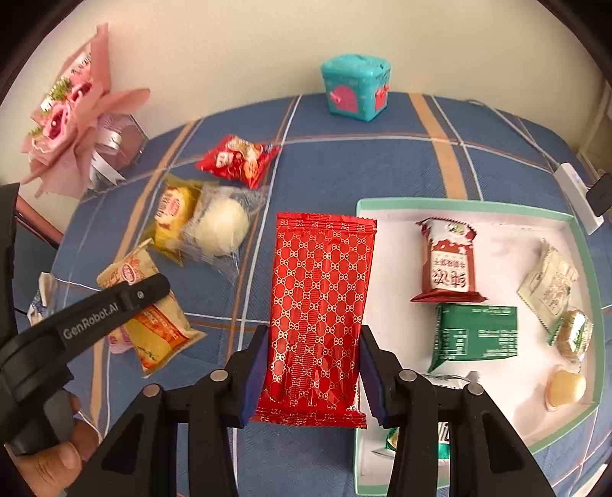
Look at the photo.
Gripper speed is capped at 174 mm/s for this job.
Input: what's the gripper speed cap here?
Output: 174 mm/s
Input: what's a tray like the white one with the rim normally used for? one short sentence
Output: It's used for holding or carrying small items together.
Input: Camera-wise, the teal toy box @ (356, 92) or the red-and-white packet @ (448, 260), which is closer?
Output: red-and-white packet
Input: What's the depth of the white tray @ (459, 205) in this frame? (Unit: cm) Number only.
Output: 17.6
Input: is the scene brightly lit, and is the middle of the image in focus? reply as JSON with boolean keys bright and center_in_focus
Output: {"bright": true, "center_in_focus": true}
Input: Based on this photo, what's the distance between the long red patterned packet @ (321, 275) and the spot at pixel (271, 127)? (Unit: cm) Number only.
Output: 29.6
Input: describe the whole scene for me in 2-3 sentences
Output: A black gripper is over a table with a dark blue striped cloth, with a long red patterned packet between its fingers. Several wrapped packets lie on the left, and a tray on the right holds more small items. A pink wrapped bouquet and a teal box sit toward the back.
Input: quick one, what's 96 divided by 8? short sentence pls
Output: 96 divided by 8 is 12.
